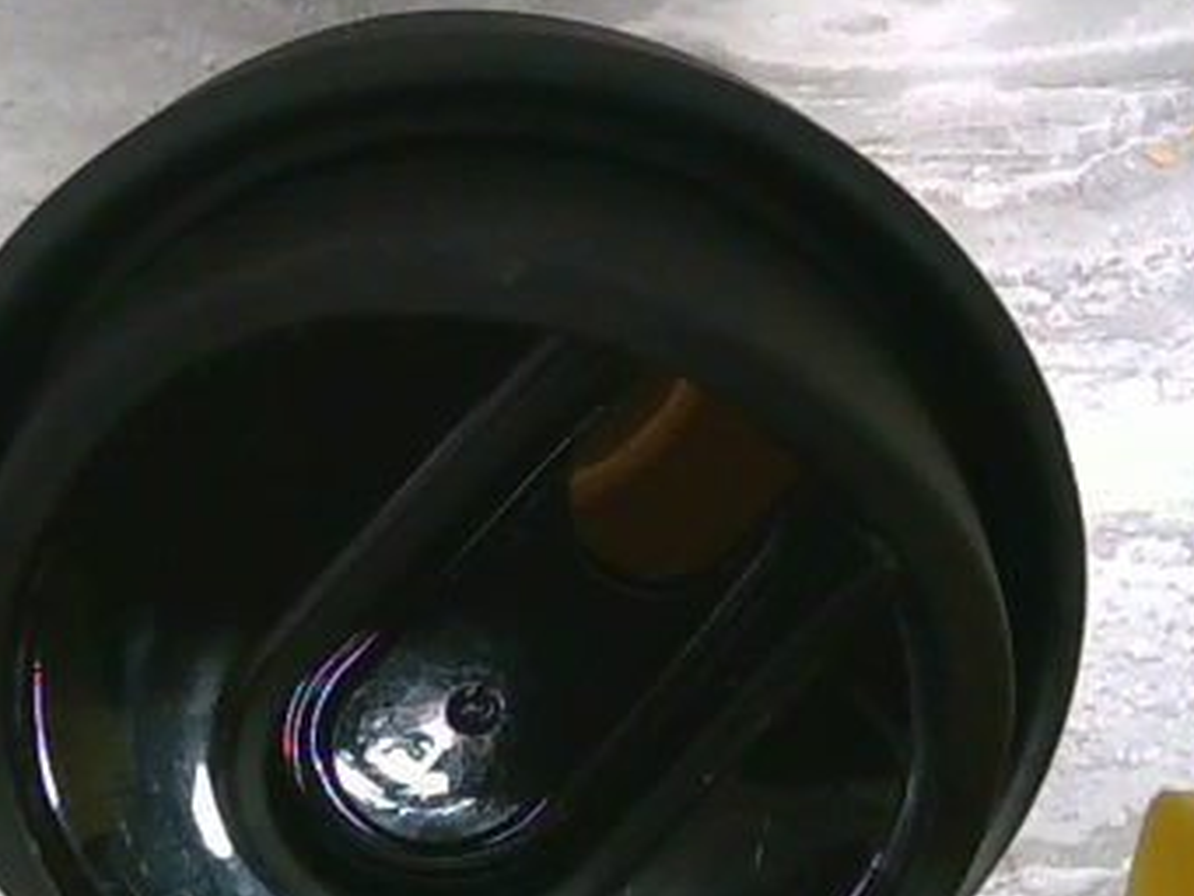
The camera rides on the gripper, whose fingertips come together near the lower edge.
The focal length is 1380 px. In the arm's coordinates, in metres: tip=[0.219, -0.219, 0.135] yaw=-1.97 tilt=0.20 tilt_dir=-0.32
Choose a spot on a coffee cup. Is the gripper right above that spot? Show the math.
Coffee cup: pixel (481, 631)
Where the gripper would land: (501, 753)
Error right in the picture ≈ -0.001 m
Error up in the picture ≈ 0.010 m
Picture right, in the arm's axes = (cos(yaw), sin(yaw)) = (cos(-1.97), sin(-1.97)) = (-0.389, -0.921)
Picture up, in the arm's axes = (-sin(yaw), cos(yaw)) = (0.921, -0.389)
Move = error right · picture right + error up · picture up = -0.001 · (-0.389, -0.921) + 0.010 · (0.921, -0.389) = (0.010, -0.003) m
Goal = tip + move = (0.219, -0.219) + (0.010, -0.003) = (0.229, -0.222) m
Length of the move = √(0.010² + (-0.003)²) = 0.010 m
Lined up (within 0.02 m)? 0.010 < 0.02, so yes
